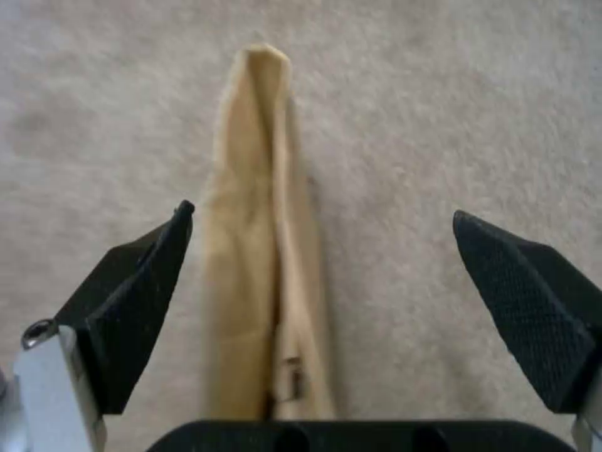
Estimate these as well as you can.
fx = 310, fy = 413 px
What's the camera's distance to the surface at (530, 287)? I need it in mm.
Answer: 85 mm.
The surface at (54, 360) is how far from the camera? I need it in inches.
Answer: 2.4 in.
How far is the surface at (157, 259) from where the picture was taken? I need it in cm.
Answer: 9.3 cm.
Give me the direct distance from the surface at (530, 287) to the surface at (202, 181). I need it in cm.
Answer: 21.4 cm.
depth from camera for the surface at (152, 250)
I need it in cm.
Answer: 9.3 cm.
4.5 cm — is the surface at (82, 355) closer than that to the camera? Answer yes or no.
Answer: No.
